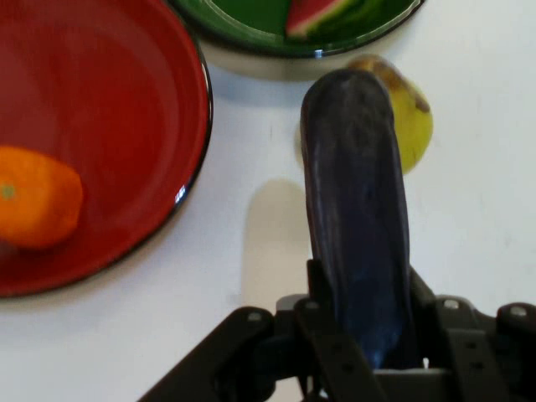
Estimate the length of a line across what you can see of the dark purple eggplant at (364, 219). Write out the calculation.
Real span ≈ 3.2 cm
Edges: (309, 225), (406, 215)
Span in the image = √((406 − 309)² + (225 − 215)²) = 98 px
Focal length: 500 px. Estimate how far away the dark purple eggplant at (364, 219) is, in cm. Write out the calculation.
Distance = focal length × real span / span in the image = 500 × 3.2 / 98 = 16.3 cm
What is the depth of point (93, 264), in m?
0.299
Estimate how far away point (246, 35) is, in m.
0.368
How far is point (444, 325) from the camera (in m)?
0.124
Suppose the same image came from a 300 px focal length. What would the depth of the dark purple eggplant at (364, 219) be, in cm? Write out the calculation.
Distance = focal length × real span / span in the image = 300 × 3.2 / 98 = 9.8 cm
